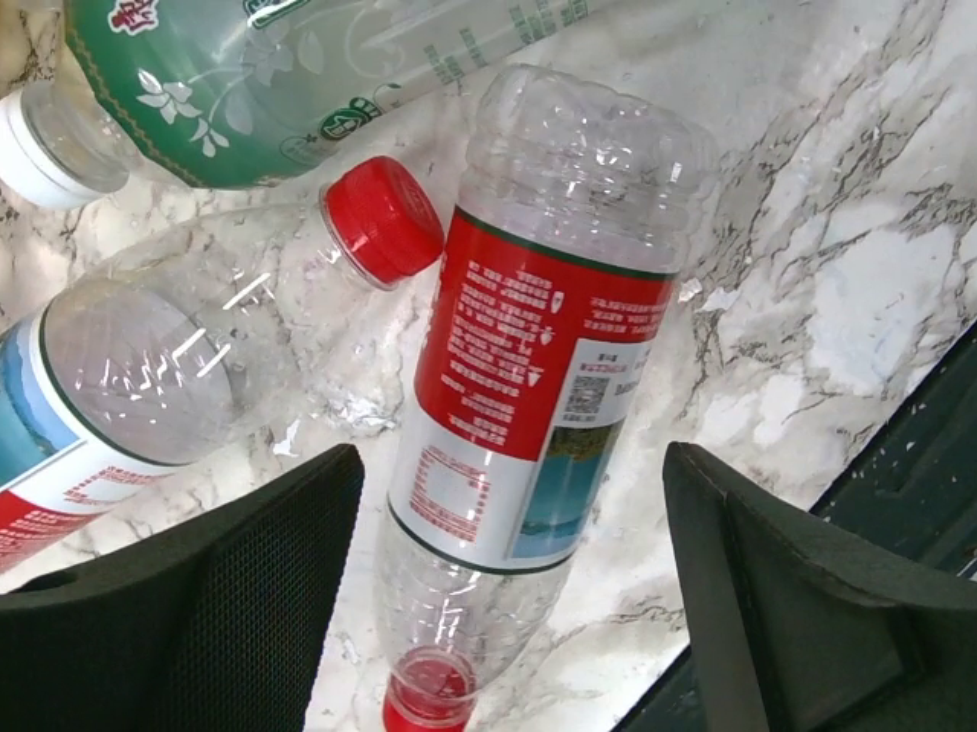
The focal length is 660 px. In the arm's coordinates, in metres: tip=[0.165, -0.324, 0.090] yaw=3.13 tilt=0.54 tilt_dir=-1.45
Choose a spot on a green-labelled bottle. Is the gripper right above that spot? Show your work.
Green-labelled bottle: at (301, 77)
Spot straight below the gripper: (517, 430)
Error right in the image ≈ -0.047 m
Error up in the image ≈ 0.080 m
Image right, in the arm's axes = (cos(yaw), sin(yaw)) = (cos(3.13), sin(3.13)) = (-1.000, 0.012)
Image up, in the arm's axes = (-sin(yaw), cos(yaw)) = (-0.012, -1.000)
Move = error right · image right + error up · image up = -0.047 · (-1.000, 0.012) + 0.080 · (-0.012, -1.000) = (0.046, -0.081) m
Target = tip + move = (0.165, -0.324) + (0.046, -0.081) = (0.211, -0.405) m
Length of the move = √(0.046² + (-0.081)²) = 0.093 m
Lined up (within 0.02 m)? 0.093 ≥ 0.02, so no
